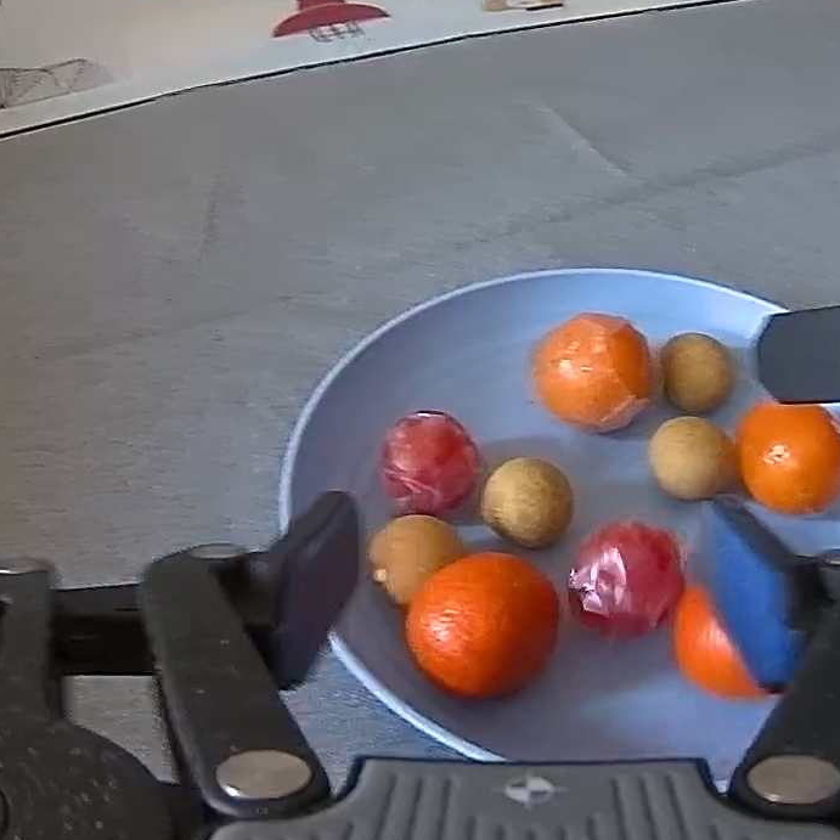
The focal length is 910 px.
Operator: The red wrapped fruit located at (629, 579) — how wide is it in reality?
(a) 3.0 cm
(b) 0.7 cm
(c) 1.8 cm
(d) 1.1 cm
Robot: a
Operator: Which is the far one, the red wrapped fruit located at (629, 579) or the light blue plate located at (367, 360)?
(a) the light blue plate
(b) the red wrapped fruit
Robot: a
